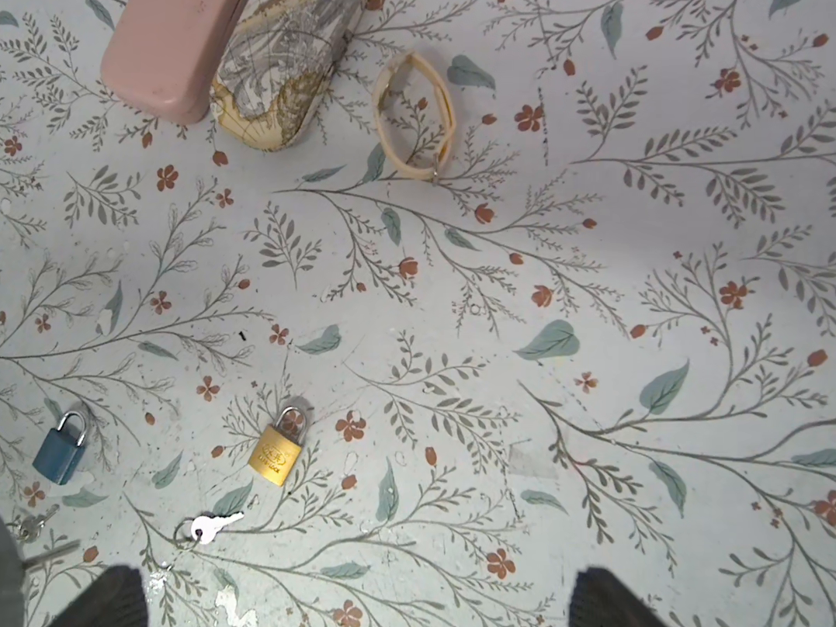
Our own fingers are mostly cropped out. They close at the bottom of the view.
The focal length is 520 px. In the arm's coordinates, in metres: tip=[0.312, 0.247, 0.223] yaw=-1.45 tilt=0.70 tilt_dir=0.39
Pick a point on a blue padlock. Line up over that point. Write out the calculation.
Blue padlock: pixel (61, 452)
Where the gripper would land: (434, 475)
Offset right in the picture ~ -0.230 m
Offset up in the picture ~ 0.011 m
Picture right, in the arm's axes = (cos(yaw), sin(yaw)) = (cos(-1.45), sin(-1.45)) = (0.121, -0.993)
Picture up, in the arm's axes = (-sin(yaw), cos(yaw)) = (0.993, 0.121)
Move = offset right * picture right + offset up * picture up = -0.230 * (0.121, -0.993) + 0.011 * (0.993, 0.121) = (-0.017, 0.230) m
New position = tip + move = (0.312, 0.247) + (-0.017, 0.230) = (0.295, 0.477) m
Distance to move = sqrt((-0.017)**2 + 0.230**2) = 0.231 m
Lined up before moving (within 0.02 m)? 0.231 >= 0.02, so no
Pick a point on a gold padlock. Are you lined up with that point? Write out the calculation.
Gold padlock: pixel (279, 448)
Where the gripper would land: (434, 475)
Offset right in the picture ~ -0.088 m
Offset up in the picture ~ 0.014 m
Picture right, in the arm's axes = (cos(yaw), sin(yaw)) = (cos(-1.45), sin(-1.45)) = (0.121, -0.993)
Picture up, in the arm's axes = (-sin(yaw), cos(yaw)) = (0.993, 0.121)
Move = offset right * picture right + offset up * picture up = -0.088 * (0.121, -0.993) + 0.014 * (0.993, 0.121) = (0.003, 0.089) m
New position = tip + move = (0.312, 0.247) + (0.003, 0.089) = (0.315, 0.336) m
Distance to move = sqrt(0.003**2 + 0.089**2) = 0.089 m
Lined up (within 0.02 m)? 0.089 >= 0.02, so no
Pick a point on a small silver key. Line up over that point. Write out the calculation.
Small silver key: pixel (206, 525)
Where the gripper would land: (434, 475)
Offset right in the picture ~ -0.134 m
Offset up in the picture ~ -0.029 m
Picture right, in the arm's axes = (cos(yaw), sin(yaw)) = (cos(-1.45), sin(-1.45)) = (0.121, -0.993)
Picture up, in the arm's axes = (-sin(yaw), cos(yaw)) = (0.993, 0.121)
Move = offset right * picture right + offset up * picture up = -0.134 * (0.121, -0.993) + (-0.029) * (0.993, 0.121) = (-0.045, 0.130) m
New position = tip + move = (0.312, 0.247) + (-0.045, 0.130) = (0.267, 0.377) m
Distance to move = sqrt((-0.045)**2 + 0.130**2) = 0.138 m
Lined up before moving (within 0.02 m)? 0.138 >= 0.02, so no
